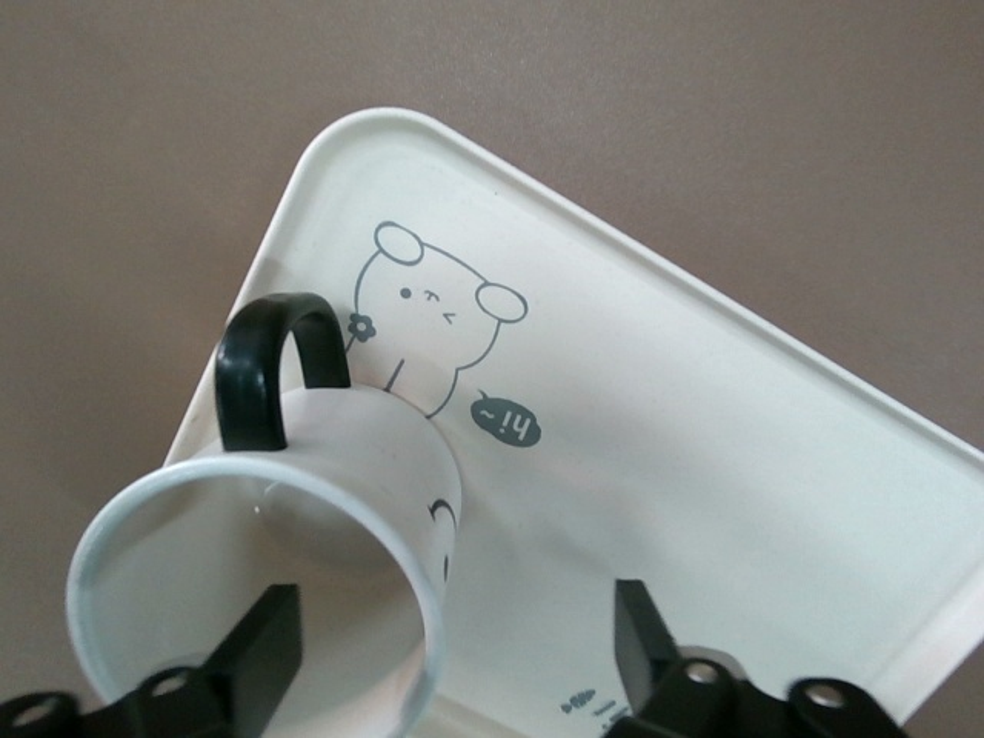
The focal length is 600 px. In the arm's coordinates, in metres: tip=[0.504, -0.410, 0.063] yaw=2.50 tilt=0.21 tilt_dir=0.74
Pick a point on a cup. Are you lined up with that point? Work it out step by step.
Cup: at (360, 549)
Going straight down, the gripper lands at: (459, 600)
Gap right in the image ≈ -0.047 m
Gap up in the image ≈ -0.026 m, after correcting for the viewing angle (in raw pixels, the point is above the landing spot)
Image right, in the arm's axes = (cos(yaw), sin(yaw)) = (cos(2.50), sin(2.50)) = (-0.801, 0.598)
Image up, in the arm's axes = (-sin(yaw), cos(yaw)) = (-0.598, -0.801)
Move = gap right · image right + gap up · image up = -0.047 · (-0.801, 0.598) + (-0.026) · (-0.598, -0.801) = (0.053, -0.007) m
Target = tip + move = (0.504, -0.410) + (0.053, -0.007) = (0.557, -0.417) m
Distance to move = √(0.053² + (-0.007)²) = 0.053 m
Lined up (within 0.02 m)? 0.053 ≥ 0.02, so no
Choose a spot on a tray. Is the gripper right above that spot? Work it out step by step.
Tray: at (640, 431)
Going straight down, the gripper lands at: (459, 600)
Gap right in the image ≈ 0.061 m
Gap up in the image ≈ 0.022 m
Image right, in the arm's axes = (cos(yaw), sin(yaw)) = (cos(2.50), sin(2.50)) = (-0.801, 0.598)
Image up, in the arm's axes = (-sin(yaw), cos(yaw)) = (-0.598, -0.801)
Move = gap right · image right + gap up · image up = 0.061 · (-0.801, 0.598) + 0.022 · (-0.598, -0.801) = (-0.062, 0.019) m
Target = tip + move = (0.504, -0.410) + (-0.062, 0.019) = (0.442, -0.391) m
Distance to move = √((-0.062)² + 0.019²) = 0.065 m
Lined up (within 0.02 m)? 0.065 ≥ 0.02, so no
